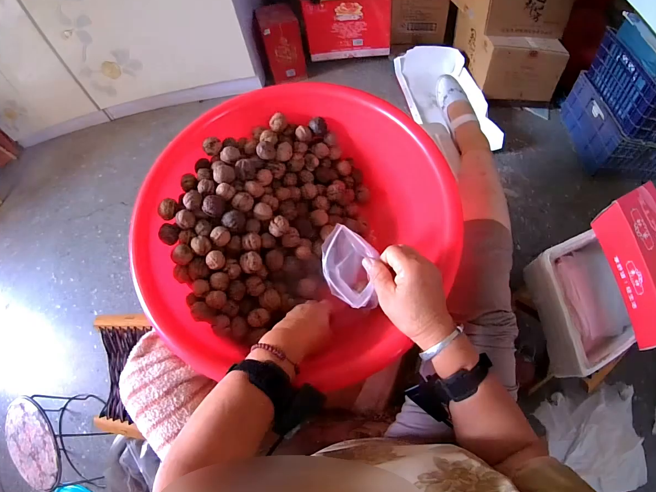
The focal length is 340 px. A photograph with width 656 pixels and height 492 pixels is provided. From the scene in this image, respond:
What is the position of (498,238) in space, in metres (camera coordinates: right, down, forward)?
(0.299, -0.012, 0.542)

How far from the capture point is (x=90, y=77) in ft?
3.416

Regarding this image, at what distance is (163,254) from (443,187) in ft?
1.522

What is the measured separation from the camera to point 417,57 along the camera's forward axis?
48.04 inches

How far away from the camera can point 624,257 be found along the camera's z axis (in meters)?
0.444

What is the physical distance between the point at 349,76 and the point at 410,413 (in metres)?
1.280

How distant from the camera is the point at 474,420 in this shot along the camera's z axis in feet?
1.105

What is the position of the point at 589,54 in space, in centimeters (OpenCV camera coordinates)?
(104.6, -73.8, 86.6)

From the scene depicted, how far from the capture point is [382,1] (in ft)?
3.378

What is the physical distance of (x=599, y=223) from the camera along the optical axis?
48.6 cm

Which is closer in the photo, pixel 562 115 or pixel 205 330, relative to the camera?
pixel 205 330

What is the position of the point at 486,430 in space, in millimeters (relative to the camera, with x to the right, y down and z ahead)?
(190, 216, 325)

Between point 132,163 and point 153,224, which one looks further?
point 132,163

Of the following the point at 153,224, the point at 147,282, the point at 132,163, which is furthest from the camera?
the point at 132,163

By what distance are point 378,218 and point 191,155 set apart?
382mm

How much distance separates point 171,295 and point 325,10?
110.9 centimetres

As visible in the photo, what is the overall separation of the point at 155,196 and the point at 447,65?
1.247 metres

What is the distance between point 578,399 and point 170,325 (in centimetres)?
82.4

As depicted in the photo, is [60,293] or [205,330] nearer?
[205,330]

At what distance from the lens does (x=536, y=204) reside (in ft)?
3.342

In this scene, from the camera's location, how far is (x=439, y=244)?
470mm

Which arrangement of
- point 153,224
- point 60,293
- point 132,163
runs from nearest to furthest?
point 153,224, point 60,293, point 132,163

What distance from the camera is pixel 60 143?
4.687 feet
